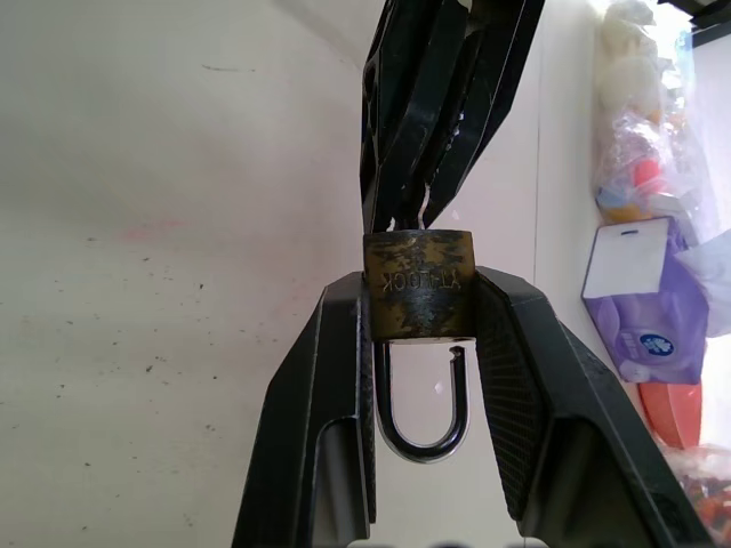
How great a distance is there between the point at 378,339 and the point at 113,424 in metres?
0.078

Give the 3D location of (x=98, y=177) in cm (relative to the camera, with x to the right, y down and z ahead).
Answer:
(-7.2, -2.6, 12.3)

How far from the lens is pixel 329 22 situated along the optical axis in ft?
0.635

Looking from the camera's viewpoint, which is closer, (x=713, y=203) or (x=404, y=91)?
(x=404, y=91)

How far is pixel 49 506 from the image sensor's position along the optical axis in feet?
0.349

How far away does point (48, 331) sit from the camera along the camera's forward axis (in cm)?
11.1

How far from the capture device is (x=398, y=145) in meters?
0.095

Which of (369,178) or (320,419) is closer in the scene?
(320,419)

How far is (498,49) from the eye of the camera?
9.8 centimetres

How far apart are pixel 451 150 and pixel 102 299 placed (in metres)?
0.098

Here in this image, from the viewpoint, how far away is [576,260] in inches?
13.91

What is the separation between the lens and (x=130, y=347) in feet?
0.407

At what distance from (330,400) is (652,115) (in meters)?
0.447

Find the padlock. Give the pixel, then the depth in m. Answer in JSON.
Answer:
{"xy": [418, 285], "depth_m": 0.094}

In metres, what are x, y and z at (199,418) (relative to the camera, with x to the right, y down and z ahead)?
(-0.048, 0.044, 0.135)

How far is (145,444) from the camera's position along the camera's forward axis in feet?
0.405

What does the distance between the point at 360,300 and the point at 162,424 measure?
0.081 metres

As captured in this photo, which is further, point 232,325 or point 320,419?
point 232,325
